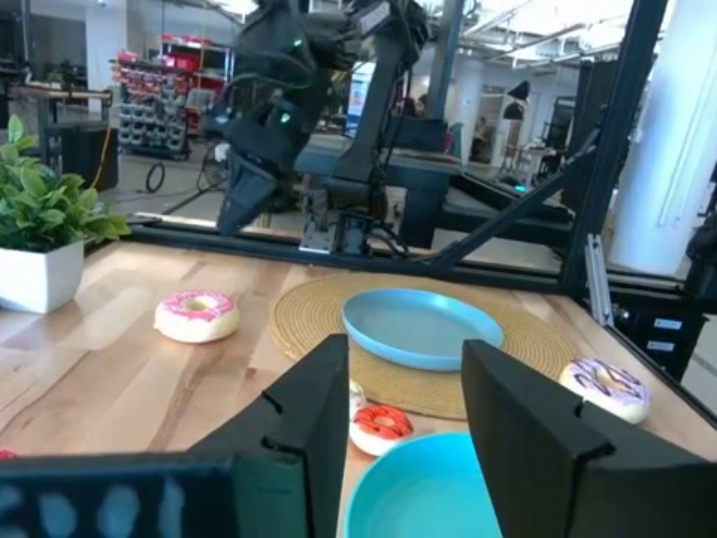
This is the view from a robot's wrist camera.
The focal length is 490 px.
**Question:** Range to the spot at pixel (299, 277)?
A: 1.36 m
B: 0.63 m
C: 0.14 m
D: 0.30 m
**Answer:** B

**Question:** How much more distant than the spot at pixel (91, 144) is the spot at pixel (174, 141)?
A: 0.24 m
B: 0.81 m
C: 0.44 m
D: 0.13 m
**Answer:** B

**Question:** Give me the depth of the spot at pixel (75, 38).
A: 16.75 m
B: 8.17 m
C: 3.99 m
D: 34.34 m
**Answer:** C

**Question:** Tell me the distance from the camera to the spot at pixel (199, 351).
A: 0.42 m
B: 0.81 m
**Answer:** A

**Question:** Along the viewing direction, how far away is the spot at pixel (199, 232)?
A: 0.72 m
B: 1.45 m
C: 1.02 m
**Answer:** A

**Question:** Depth estimate for the spot at pixel (129, 112), please.
A: 2.19 m
B: 4.17 m
**Answer:** B

